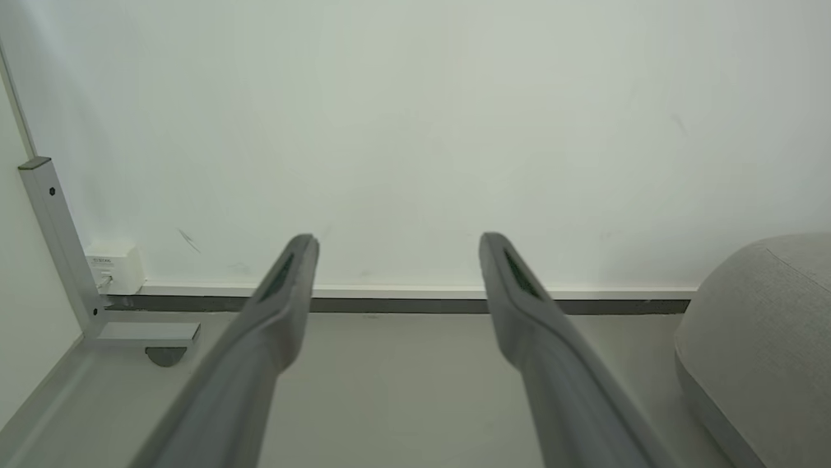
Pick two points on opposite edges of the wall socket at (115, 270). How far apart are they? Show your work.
True size ~ 10.0 cm
Endpoints: (115, 241), (115, 294)
Size in the image = 294 - 241 = 53 px
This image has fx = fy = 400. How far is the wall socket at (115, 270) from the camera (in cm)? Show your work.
Depth = focal length * true size / size in the image = 400 * 10.0 / 53 = 75.5 cm
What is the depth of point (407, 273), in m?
0.802
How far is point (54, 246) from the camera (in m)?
0.569
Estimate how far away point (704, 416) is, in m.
0.585
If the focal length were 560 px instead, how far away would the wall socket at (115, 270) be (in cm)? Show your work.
Depth = focal length * true size / size in the image = 560 * 10.0 / 53 = 105.7 cm
